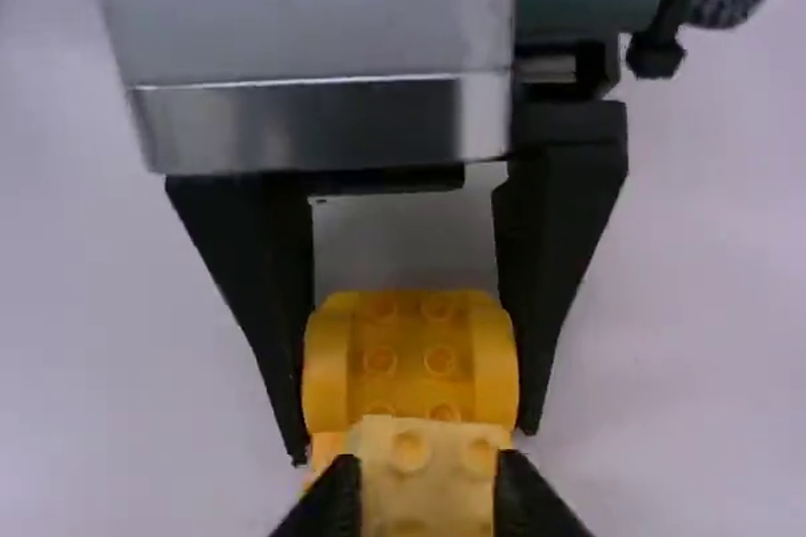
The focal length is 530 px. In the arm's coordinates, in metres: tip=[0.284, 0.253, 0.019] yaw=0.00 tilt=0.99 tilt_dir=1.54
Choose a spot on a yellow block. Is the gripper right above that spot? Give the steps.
Yellow block: at (402, 353)
Where the gripper would land: (432, 481)
Offset right in the picture ≈ -0.007 m
Offset up in the picture ≈ 0.040 m
Picture right, in the arm's axes = (cos(yaw), sin(yaw)) = (cos(0.00), sin(0.00)) = (1.000, 0.000)
Picture up, in the arm's axes = (-sin(yaw), cos(yaw)) = (0.000, 1.000)
Move = offset right · picture right + offset up · picture up = -0.007 · (1.000, 0.000) + 0.040 · (0.000, 1.000) = (-0.007, 0.040) m
New position = tip + move = (0.284, 0.253) + (-0.007, 0.040) = (0.277, 0.293) m
Length of the move = √((-0.007)² + 0.040²) = 0.041 m
Lined up (within 0.02 m)? 0.041 ≥ 0.02, so no
